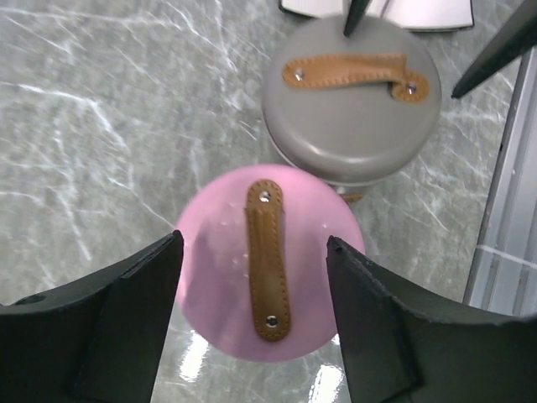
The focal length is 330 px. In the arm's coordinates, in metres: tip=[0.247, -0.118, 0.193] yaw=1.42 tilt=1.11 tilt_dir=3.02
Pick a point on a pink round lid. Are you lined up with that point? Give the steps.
Pink round lid: pixel (215, 300)
Where the gripper would land if it went straight down: (257, 245)
Offset right in the image ≈ -0.022 m
Offset up in the image ≈ -0.027 m
Image right, in the arm's axes = (cos(yaw), sin(yaw)) = (cos(1.42), sin(1.42)) = (0.150, 0.989)
Image up, in the arm's axes = (-sin(yaw), cos(yaw)) = (-0.989, 0.150)
Move = offset right × image right + offset up × image up = -0.022 × (0.150, 0.989) + (-0.027) × (-0.989, 0.150) = (0.023, -0.026) m
Target = tip + move = (0.247, -0.118) + (0.023, -0.026) = (0.270, -0.144) m
Distance to move = √(0.023² + (-0.026)²) = 0.035 m
Lined up (within 0.02 m)? 0.035 ≥ 0.02, so no
